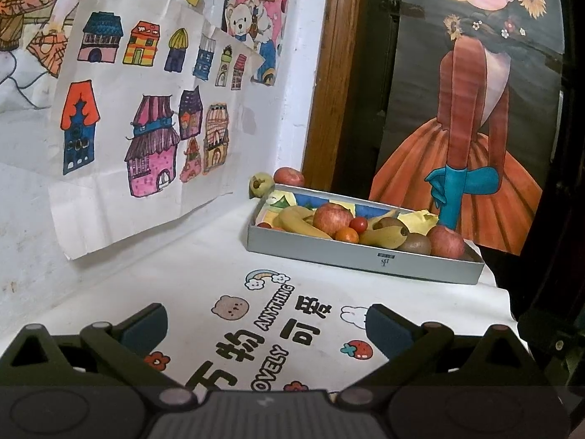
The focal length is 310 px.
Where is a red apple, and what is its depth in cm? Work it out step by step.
Location: (331, 217)
Edges: (316, 209), (345, 226)
Apparent span = √((345 − 316)² + (226 − 209)²) = 34 px
Physical span ≈ 4.9 cm
Distance = focal length × physical span / apparent span = 310 × 4.9 / 34 = 44.7 cm
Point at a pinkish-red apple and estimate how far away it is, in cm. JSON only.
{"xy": [448, 243], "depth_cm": 39.9}
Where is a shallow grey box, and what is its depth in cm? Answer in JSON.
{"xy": [262, 240], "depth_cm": 40.2}
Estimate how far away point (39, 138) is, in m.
0.19
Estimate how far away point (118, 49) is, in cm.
22.4
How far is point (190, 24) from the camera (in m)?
0.29
